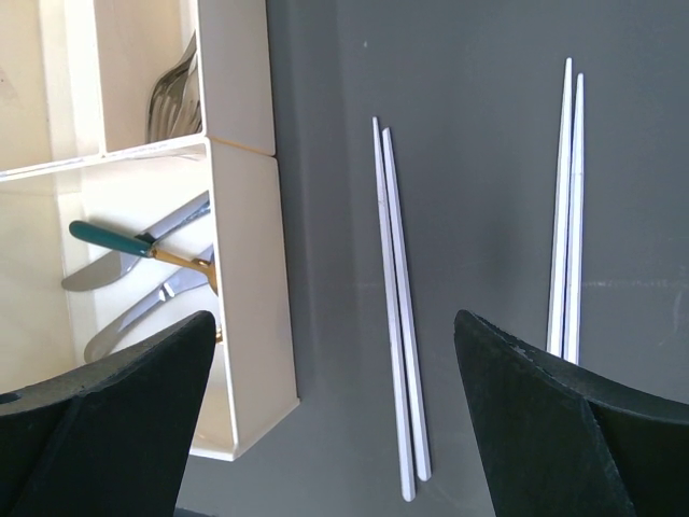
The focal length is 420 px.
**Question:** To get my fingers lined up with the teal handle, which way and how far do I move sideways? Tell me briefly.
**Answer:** 193 mm to the left, approximately.

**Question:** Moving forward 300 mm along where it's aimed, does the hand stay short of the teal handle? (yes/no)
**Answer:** no

